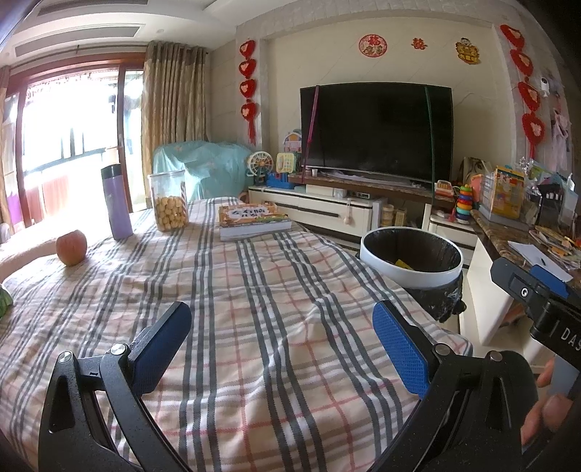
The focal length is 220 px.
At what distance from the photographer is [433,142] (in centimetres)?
109.3

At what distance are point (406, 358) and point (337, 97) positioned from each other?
1.81 meters

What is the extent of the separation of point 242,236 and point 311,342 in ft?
1.00

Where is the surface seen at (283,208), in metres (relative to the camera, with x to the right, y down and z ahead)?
(0.036, -0.258, 1.884)

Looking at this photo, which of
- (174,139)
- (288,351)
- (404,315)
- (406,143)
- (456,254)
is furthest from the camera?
(174,139)

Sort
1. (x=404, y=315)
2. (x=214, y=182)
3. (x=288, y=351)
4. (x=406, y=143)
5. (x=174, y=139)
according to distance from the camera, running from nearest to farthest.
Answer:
(x=288, y=351), (x=404, y=315), (x=406, y=143), (x=214, y=182), (x=174, y=139)

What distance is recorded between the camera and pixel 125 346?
0.06 m

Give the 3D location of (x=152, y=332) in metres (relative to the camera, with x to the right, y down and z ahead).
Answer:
(-0.051, 0.037, 0.074)

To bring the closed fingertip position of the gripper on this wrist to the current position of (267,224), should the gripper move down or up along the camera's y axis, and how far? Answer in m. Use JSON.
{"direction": "up", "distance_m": 0.066}

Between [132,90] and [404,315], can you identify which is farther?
[132,90]

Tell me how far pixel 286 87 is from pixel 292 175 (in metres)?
0.99

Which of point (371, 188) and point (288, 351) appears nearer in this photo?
point (288, 351)

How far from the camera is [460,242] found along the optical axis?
1.05 meters

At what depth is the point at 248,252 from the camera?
394mm

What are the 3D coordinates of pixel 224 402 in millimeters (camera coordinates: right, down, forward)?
(-46, 136, 146)

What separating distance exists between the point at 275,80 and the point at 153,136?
1481 millimetres

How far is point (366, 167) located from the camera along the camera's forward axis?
152.2 centimetres

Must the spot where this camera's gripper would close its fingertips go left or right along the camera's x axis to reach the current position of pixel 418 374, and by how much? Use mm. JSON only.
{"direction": "right", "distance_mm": 48}

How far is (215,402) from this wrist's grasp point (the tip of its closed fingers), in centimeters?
11.7

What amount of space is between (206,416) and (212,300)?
165 millimetres

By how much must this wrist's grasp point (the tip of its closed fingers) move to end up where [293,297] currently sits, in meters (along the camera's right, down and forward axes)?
(0.019, 0.043, 0.160)

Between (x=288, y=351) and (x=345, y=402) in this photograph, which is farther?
(x=288, y=351)

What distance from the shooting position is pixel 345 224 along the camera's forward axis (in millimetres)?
1571

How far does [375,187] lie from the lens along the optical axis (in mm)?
1377

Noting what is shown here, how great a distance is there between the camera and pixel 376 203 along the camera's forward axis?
55.64 inches

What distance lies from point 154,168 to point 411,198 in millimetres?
2469

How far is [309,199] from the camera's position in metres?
1.70
